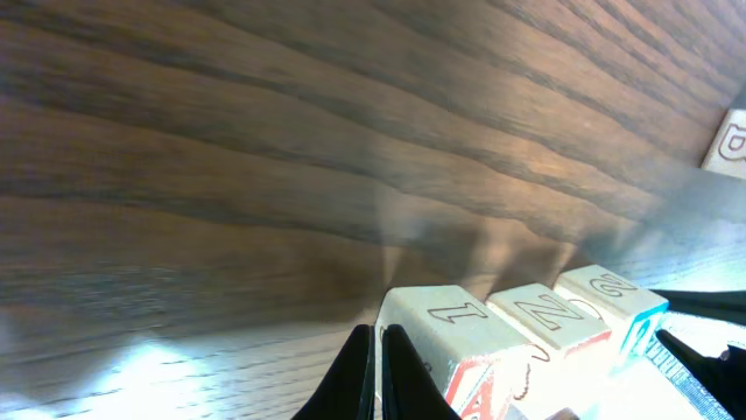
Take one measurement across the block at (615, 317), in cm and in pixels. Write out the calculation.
True span ≈ 4.6 cm
Edge pixels: (555, 283), (649, 337)
Span in pixels = √((649 − 555)² + (337 − 283)²) = 108 px
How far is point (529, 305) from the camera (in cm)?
12.8
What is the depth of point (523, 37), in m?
0.098
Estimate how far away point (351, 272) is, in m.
0.097
